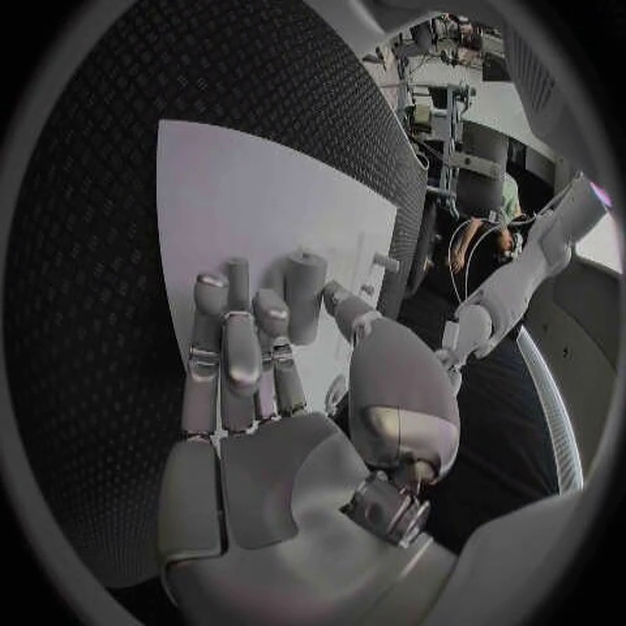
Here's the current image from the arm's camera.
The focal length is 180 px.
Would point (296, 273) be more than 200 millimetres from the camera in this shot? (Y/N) N
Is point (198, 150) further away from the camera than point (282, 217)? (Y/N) N
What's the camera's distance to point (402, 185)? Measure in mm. 311
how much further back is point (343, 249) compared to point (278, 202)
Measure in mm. 85
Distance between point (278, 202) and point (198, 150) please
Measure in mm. 65
